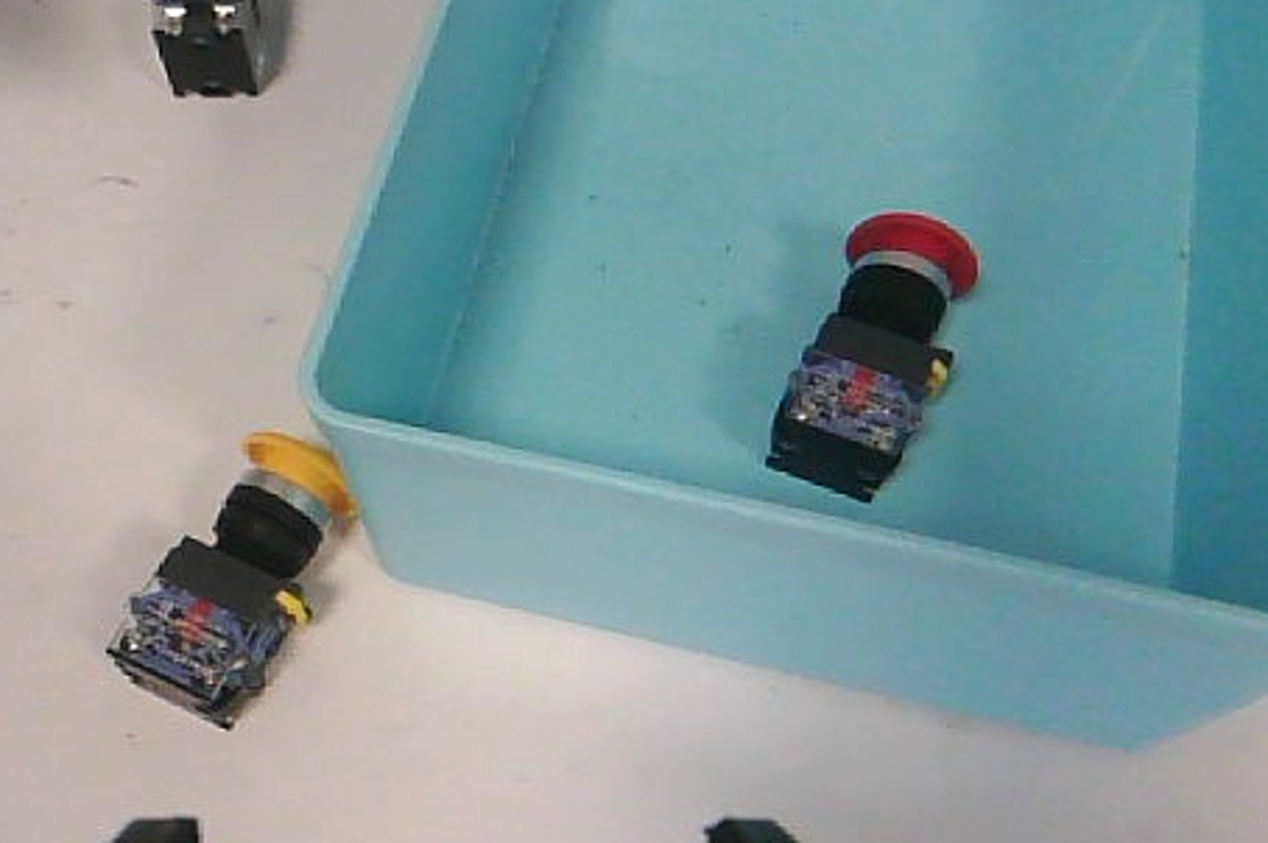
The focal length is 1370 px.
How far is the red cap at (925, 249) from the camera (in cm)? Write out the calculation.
Real size ≈ 3.8 cm
Endpoints: (855, 227), (979, 267)
Apparent size = √((979 - 855)² + (267 - 227)²) = 130 px
Distance = focal length · real size / apparent size = 1370 · 3.8 / 130 = 40.0 cm
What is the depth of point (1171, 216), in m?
0.454
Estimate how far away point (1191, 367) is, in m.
0.423
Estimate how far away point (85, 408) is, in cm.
43.1
